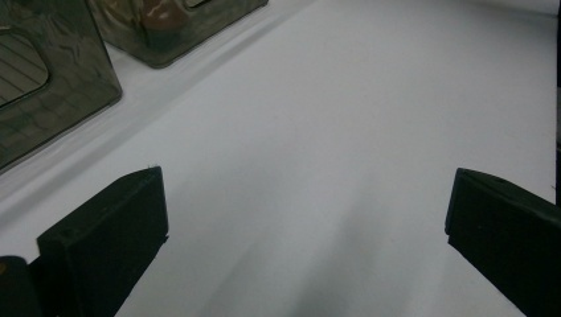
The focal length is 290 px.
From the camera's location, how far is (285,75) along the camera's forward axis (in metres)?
0.222

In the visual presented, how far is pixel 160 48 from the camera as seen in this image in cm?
20.3

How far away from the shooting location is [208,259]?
0.132 m

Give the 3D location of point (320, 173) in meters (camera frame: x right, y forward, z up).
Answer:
(0.024, 0.169, -0.009)

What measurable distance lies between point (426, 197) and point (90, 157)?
0.633 ft

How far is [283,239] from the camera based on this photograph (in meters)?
0.142

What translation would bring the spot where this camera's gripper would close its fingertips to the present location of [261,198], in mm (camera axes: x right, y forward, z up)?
(-20, 42, -14)

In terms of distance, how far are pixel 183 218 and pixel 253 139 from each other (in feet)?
0.211

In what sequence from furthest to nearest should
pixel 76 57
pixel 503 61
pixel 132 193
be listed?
1. pixel 503 61
2. pixel 76 57
3. pixel 132 193

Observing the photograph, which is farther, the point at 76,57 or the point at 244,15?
the point at 244,15

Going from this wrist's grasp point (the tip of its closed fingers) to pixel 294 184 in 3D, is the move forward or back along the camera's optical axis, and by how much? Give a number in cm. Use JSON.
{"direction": "forward", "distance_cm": 4.9}

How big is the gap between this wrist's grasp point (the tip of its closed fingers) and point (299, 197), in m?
0.046

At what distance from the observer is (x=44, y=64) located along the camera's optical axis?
142 millimetres

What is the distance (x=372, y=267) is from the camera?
138mm

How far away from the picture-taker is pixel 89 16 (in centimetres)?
14.9

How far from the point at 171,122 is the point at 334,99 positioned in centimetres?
11.4

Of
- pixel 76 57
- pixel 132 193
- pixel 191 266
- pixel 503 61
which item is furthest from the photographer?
pixel 503 61

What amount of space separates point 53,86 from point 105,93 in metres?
0.030

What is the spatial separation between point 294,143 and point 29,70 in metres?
0.141

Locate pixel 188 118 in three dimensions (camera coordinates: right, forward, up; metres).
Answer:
(-0.060, 0.186, 0.026)

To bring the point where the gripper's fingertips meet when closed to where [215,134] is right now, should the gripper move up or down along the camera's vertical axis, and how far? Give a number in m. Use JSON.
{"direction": "up", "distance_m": 0.023}

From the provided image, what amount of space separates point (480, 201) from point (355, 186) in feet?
0.297

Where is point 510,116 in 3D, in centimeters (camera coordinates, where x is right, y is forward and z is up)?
(17.4, 21.6, 3.2)

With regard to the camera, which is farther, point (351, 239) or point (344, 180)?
point (344, 180)

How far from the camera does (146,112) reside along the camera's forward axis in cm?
18.6

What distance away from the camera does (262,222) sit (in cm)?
14.6

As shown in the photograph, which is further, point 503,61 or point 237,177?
point 503,61
